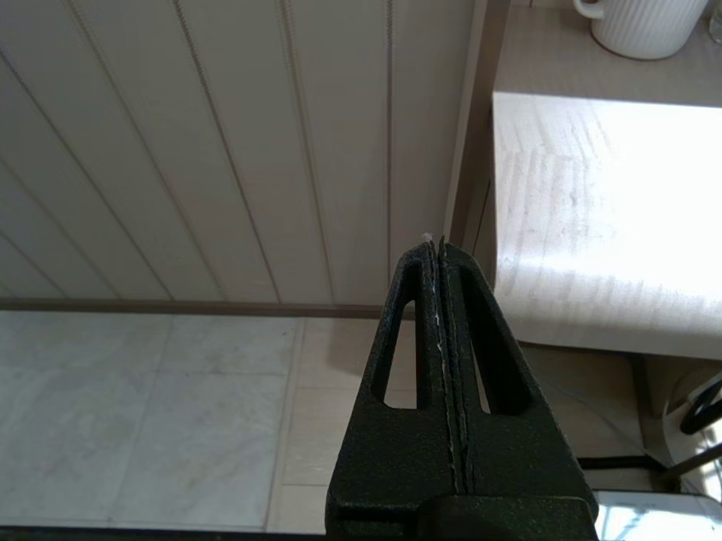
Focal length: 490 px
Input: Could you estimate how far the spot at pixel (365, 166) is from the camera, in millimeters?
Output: 759 millimeters
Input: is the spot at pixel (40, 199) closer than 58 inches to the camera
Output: yes
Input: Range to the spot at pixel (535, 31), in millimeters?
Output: 480 millimeters
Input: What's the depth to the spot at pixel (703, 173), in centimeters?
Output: 35.6 centimeters
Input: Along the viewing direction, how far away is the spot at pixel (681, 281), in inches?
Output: 12.1 inches
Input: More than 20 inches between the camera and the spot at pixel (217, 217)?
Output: yes
